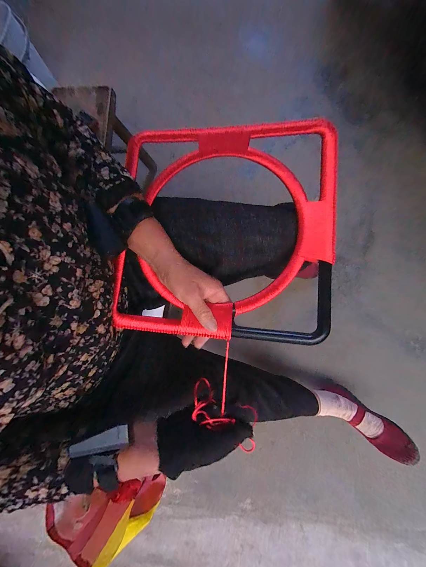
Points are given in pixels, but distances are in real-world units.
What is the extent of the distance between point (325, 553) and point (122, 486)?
28.54 inches

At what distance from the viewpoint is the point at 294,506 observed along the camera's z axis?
710mm

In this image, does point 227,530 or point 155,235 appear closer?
point 155,235

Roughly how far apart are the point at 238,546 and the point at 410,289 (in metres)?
1.089

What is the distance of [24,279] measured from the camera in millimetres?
185

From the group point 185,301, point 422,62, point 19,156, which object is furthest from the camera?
point 422,62

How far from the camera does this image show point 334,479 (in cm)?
71.1

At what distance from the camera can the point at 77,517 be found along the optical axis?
1.717 feet

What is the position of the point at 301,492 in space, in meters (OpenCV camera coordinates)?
(0.304, 0.718, 0.716)

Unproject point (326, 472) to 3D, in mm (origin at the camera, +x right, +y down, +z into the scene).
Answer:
(389, 648, 715)

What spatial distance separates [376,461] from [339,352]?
35.8 centimetres

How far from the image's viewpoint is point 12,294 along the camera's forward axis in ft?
0.579

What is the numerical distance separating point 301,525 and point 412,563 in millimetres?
360

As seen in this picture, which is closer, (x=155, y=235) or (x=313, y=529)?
(x=155, y=235)

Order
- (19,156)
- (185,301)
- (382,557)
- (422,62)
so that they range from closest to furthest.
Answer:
(19,156), (185,301), (382,557), (422,62)

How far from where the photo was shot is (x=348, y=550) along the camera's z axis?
2.268 feet

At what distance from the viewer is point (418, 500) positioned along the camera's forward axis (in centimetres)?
67.4

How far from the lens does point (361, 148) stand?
1.014 meters

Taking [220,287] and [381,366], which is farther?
[381,366]

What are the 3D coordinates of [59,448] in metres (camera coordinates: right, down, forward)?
(-0.192, 0.207, 0.261)

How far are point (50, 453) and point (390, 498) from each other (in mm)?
1020

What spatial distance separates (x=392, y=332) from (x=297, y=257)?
76.0 centimetres

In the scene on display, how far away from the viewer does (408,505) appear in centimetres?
67.6
